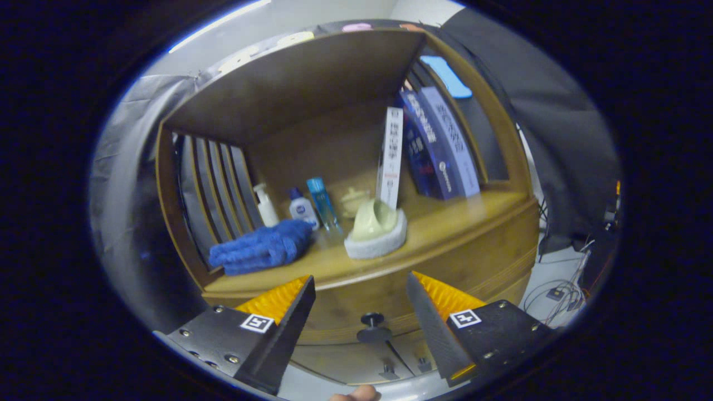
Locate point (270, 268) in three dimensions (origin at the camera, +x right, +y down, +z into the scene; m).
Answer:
(-0.138, 0.106, 0.243)

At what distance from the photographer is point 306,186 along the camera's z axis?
1.690ft

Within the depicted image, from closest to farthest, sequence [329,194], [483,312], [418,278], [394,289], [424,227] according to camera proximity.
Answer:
[483,312] → [418,278] → [394,289] → [424,227] → [329,194]

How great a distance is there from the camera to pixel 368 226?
196mm

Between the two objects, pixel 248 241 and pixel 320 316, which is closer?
pixel 320 316

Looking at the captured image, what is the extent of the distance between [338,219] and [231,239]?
0.285m

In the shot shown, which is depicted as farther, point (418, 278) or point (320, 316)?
point (320, 316)

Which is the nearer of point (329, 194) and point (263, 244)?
point (263, 244)

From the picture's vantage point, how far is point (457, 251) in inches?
6.55

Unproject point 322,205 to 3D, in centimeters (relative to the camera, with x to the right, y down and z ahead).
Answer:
(-9.2, -0.6, 44.0)

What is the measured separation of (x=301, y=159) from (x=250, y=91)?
0.289m

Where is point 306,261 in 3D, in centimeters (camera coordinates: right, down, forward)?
(-7.7, 8.8, 24.3)

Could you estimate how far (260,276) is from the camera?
0.220 meters

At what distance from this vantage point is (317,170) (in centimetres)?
50.9

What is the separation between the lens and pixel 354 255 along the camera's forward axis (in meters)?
0.197

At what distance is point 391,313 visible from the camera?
0.552ft

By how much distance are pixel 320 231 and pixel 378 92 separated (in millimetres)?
475

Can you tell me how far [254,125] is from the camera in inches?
15.12

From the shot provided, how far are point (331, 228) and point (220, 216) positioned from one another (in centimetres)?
26.3

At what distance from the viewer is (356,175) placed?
0.512 m

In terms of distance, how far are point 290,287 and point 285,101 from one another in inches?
17.40

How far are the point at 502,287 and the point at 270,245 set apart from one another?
33.6 centimetres

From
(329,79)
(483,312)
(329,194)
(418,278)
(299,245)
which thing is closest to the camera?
(483,312)
